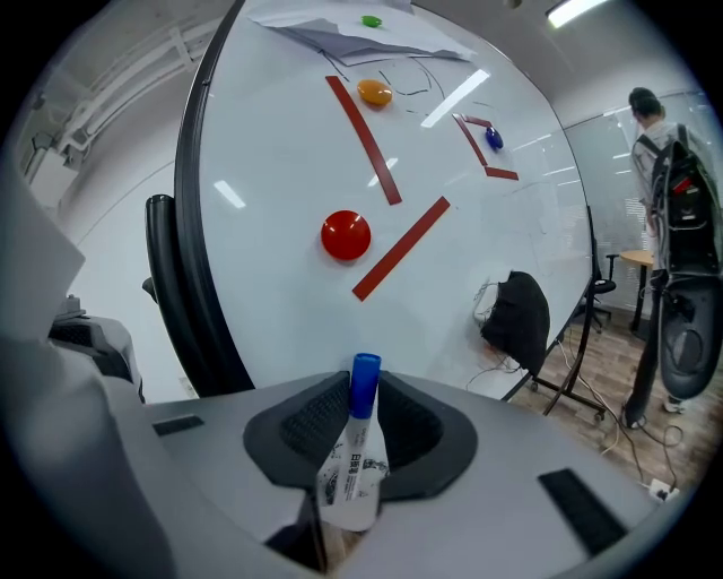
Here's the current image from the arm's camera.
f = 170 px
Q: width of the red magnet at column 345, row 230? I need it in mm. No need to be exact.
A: 30 millimetres.
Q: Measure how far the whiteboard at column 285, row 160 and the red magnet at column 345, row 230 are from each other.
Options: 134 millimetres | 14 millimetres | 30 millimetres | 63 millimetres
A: 63 millimetres
